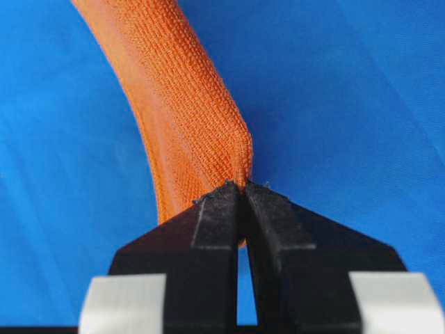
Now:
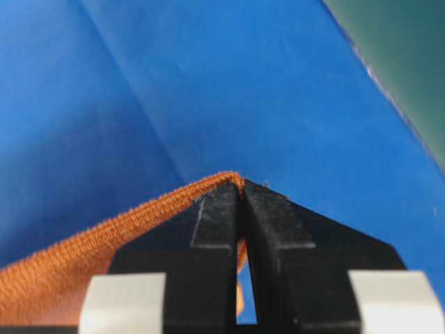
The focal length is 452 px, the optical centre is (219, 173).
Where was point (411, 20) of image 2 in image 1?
out of view
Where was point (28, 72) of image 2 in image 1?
out of view
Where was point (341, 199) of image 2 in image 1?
out of view
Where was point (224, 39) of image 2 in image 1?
out of view
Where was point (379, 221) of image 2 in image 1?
out of view
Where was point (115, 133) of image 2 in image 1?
out of view
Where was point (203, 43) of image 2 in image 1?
out of view
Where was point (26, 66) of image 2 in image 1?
out of view
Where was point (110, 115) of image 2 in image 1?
out of view
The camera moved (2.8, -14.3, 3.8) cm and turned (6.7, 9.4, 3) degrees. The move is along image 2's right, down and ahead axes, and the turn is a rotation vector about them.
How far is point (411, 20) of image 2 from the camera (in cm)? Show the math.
Match in image 1: out of view, so can't triangulate
Depth by eye ≈ 36.7 cm
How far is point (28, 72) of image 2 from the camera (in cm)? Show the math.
Match in image 1: out of view, so can't triangulate
Depth by eye ≈ 31.8 cm
